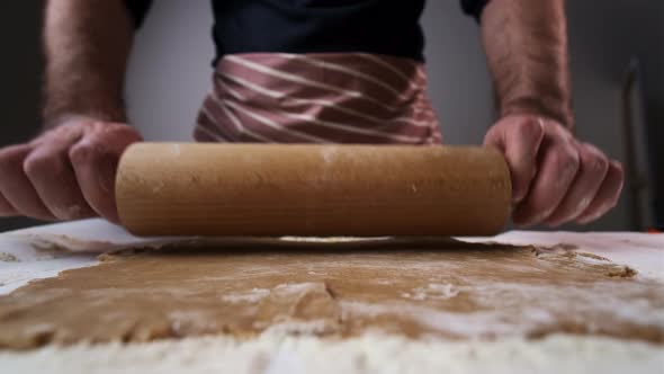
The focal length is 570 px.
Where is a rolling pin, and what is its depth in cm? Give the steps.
Location: (312, 190)
Opposite edges: (116, 190), (508, 190)
Size in the image = 508 - 116 = 392 px
True size ≈ 25.0 cm
Distance = focal length · true size / size in the image = 570 · 25.0 / 392 = 36.4 cm
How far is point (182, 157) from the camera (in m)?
0.362
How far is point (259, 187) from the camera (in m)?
0.356
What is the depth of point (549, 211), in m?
0.386
